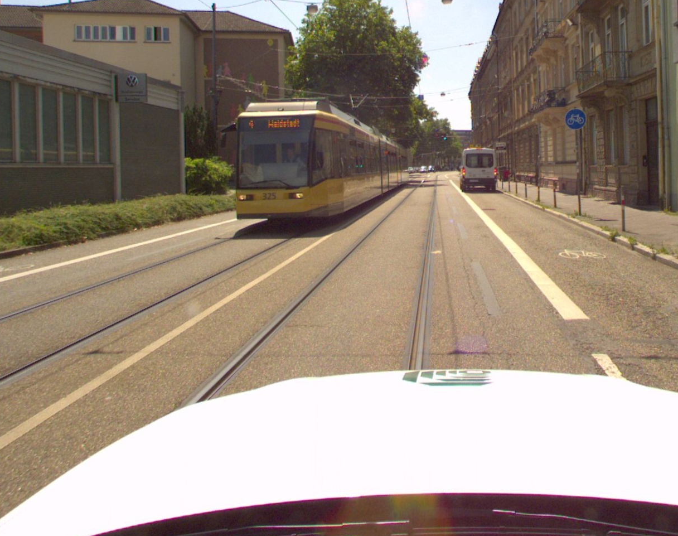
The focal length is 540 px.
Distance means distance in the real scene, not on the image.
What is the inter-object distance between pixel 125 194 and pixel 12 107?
268 inches

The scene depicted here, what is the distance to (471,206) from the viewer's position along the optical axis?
19494 mm

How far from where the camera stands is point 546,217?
14903 millimetres

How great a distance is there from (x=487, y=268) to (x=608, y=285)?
73.8 inches

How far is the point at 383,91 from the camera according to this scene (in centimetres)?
4667

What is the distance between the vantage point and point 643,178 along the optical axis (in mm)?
15720

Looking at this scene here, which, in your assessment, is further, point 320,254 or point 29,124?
point 29,124

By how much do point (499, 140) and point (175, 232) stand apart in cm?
4329

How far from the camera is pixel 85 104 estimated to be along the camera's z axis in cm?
2273

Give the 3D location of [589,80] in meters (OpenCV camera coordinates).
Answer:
(10.35, -7.46, 19.96)

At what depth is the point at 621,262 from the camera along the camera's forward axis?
798 centimetres

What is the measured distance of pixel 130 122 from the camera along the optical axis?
2535 centimetres

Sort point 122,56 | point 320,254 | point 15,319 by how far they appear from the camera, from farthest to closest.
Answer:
point 122,56 → point 320,254 → point 15,319

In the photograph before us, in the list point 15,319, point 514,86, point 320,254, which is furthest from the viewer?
point 514,86

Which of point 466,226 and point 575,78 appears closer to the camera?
point 466,226

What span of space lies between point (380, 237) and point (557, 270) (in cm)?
507

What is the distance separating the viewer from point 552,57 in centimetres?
2549

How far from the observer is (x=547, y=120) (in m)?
26.1

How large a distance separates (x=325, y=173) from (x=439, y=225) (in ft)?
10.8

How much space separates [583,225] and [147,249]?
9.79 meters

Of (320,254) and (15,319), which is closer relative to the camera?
(15,319)

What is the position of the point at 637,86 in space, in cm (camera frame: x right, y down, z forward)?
(945, -554, 1512)

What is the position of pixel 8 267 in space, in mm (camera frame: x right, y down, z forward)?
(-5513, -134, 10718)
